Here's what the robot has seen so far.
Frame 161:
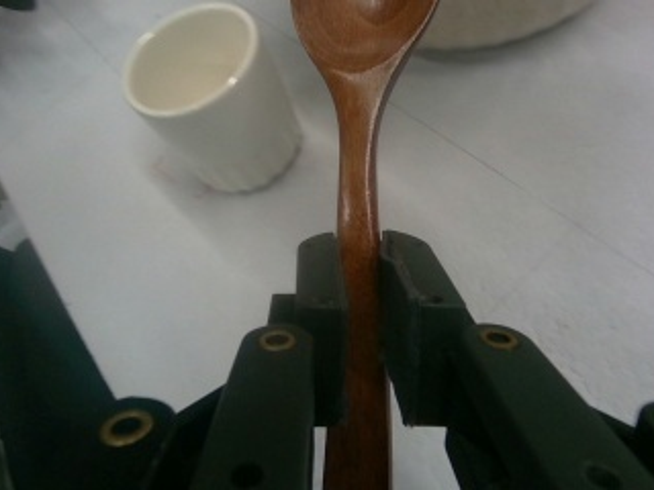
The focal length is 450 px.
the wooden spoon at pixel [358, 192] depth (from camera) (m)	0.097
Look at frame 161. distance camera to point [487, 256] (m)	0.191
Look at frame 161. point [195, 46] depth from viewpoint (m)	0.210
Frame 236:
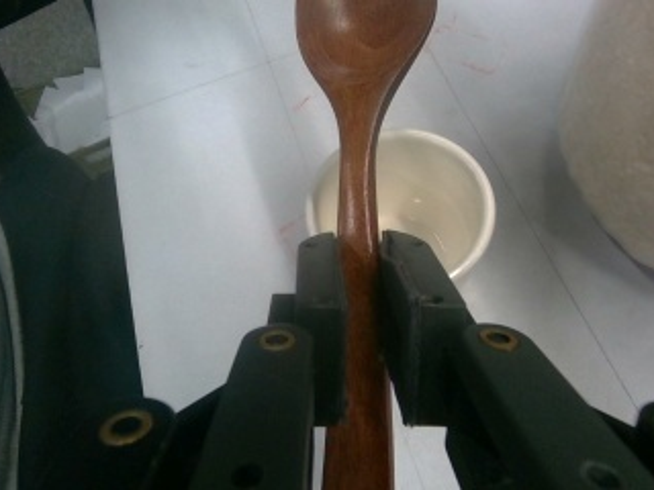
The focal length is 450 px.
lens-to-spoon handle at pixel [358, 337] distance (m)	0.089
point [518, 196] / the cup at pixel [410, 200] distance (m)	0.063
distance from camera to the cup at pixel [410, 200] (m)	0.197
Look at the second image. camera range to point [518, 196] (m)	0.221
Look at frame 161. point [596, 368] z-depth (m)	0.165
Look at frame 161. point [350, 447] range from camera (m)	0.083
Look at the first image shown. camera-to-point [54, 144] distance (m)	0.290
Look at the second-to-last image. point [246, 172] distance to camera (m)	0.215
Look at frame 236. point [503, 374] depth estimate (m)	0.061
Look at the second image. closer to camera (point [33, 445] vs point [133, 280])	point [133, 280]
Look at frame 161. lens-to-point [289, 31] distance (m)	0.277
